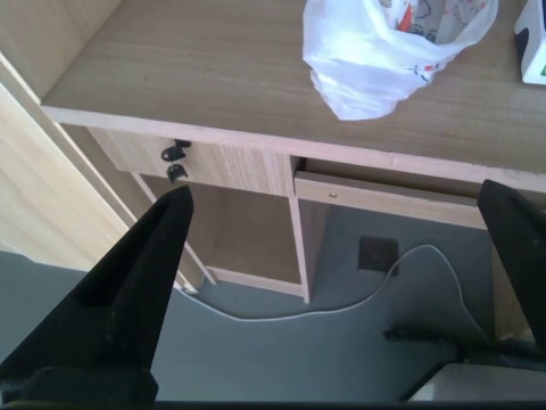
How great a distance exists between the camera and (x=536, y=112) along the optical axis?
41.2cm

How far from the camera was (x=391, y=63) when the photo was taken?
0.36 m

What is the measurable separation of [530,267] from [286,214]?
0.96m

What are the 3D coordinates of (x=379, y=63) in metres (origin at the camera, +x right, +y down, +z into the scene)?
(0.105, -0.139, 0.357)

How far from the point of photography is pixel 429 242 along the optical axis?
3.538 feet

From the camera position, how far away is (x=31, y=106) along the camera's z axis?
492 millimetres

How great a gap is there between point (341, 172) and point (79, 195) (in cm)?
45.8

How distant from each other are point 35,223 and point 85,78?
18.32 inches

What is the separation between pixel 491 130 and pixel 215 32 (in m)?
0.40

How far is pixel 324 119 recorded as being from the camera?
434 mm

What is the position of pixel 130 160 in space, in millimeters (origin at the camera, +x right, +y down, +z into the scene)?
(-217, -68, 581)

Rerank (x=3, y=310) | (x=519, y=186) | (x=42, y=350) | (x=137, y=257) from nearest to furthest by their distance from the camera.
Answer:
(x=42, y=350) < (x=137, y=257) < (x=519, y=186) < (x=3, y=310)

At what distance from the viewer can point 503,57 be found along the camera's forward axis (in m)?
0.47

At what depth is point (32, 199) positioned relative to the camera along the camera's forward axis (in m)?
0.73

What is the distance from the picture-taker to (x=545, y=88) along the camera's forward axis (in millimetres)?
431

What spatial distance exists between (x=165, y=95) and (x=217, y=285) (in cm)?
72.3

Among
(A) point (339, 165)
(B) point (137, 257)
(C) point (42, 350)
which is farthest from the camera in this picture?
(A) point (339, 165)

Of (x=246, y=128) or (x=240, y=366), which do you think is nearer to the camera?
(x=246, y=128)

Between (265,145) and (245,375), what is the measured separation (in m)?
0.73

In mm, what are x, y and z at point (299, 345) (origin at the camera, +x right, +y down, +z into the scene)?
(73, 378, 979)

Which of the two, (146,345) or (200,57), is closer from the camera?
(146,345)

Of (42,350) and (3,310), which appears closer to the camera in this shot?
(42,350)

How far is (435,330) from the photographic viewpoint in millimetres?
950
